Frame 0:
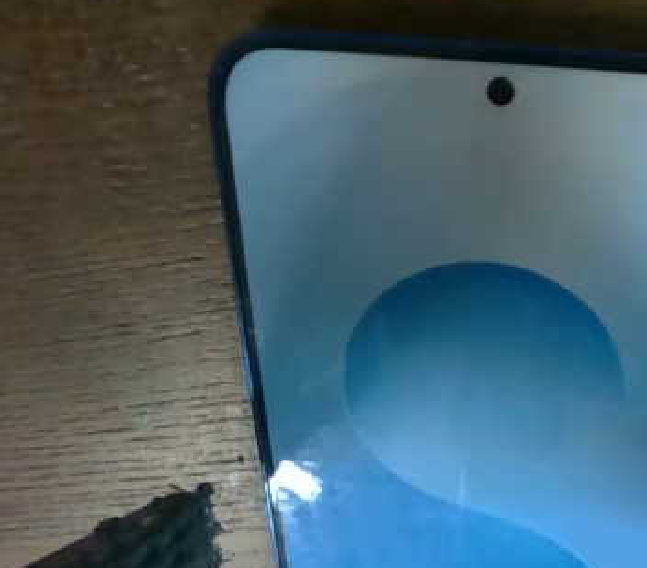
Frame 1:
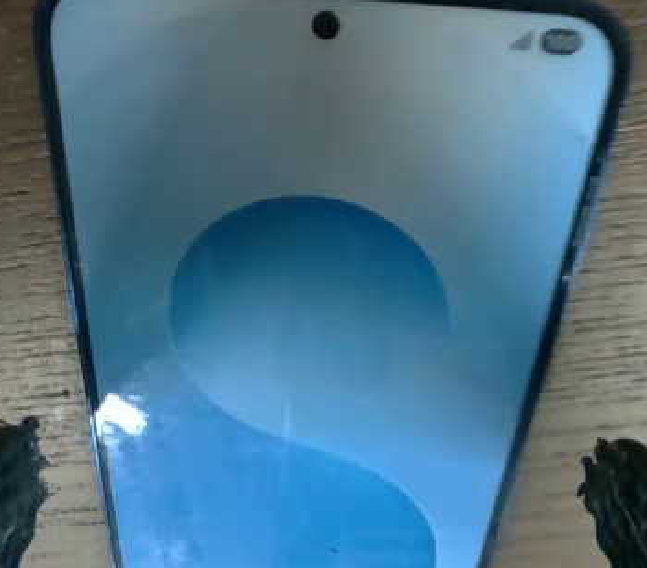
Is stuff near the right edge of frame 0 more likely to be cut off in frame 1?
no

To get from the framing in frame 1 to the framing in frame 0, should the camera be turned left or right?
left

